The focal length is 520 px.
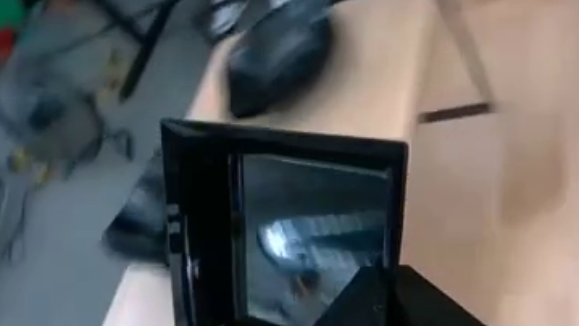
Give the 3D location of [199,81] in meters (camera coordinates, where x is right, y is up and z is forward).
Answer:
(-0.407, 0.371, 2.488)

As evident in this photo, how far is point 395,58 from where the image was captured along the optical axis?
0.325 metres

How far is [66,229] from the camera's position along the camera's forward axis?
2.397 m

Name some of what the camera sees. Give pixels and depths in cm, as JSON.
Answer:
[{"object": "small glossy black square plate", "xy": [304, 229], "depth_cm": 12.3}]

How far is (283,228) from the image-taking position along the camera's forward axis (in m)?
0.126

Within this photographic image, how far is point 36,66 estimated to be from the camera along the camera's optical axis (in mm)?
2504

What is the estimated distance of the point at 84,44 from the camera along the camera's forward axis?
11.501 feet

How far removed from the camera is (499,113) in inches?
17.33

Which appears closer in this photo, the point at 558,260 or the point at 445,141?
the point at 558,260

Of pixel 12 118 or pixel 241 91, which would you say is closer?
pixel 241 91

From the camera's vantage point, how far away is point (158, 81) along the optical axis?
2721 millimetres

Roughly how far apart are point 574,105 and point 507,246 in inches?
5.14

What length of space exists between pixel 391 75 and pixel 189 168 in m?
0.217

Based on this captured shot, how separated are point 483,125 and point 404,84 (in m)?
0.168

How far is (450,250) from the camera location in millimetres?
395

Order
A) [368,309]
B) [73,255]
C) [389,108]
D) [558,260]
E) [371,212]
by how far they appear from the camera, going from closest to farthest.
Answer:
[368,309] → [371,212] → [389,108] → [558,260] → [73,255]

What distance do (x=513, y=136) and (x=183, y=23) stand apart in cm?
271.8

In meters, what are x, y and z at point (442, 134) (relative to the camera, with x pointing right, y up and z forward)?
(0.138, 0.025, 0.462)
